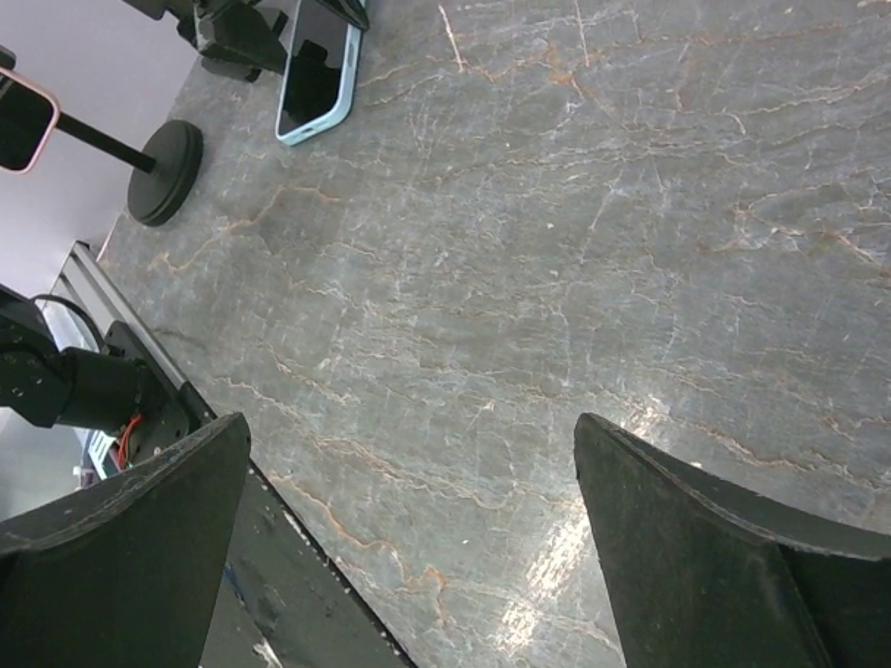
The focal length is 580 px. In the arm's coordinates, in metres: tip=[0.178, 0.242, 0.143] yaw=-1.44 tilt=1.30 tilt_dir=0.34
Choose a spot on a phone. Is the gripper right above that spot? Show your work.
Phone: pixel (319, 88)
Going straight down, the gripper lands at: (595, 482)
Offset right in the image ≈ -0.170 m
Offset up in the image ≈ 0.306 m
Image right, in the arm's axes = (cos(yaw), sin(yaw)) = (cos(-1.44), sin(-1.44)) = (0.130, -0.991)
Image up, in the arm's axes = (-sin(yaw), cos(yaw)) = (0.991, 0.130)
Move = offset right · image right + offset up · image up = -0.170 · (0.130, -0.991) + 0.306 · (0.991, 0.130) = (0.281, 0.208) m
Goal = tip + move = (0.178, 0.242) + (0.281, 0.208) = (0.459, 0.450) m
Distance to move = √(0.281² + 0.208²) = 0.350 m
Lined up (within 0.02 m)? 0.350 ≥ 0.02, so no
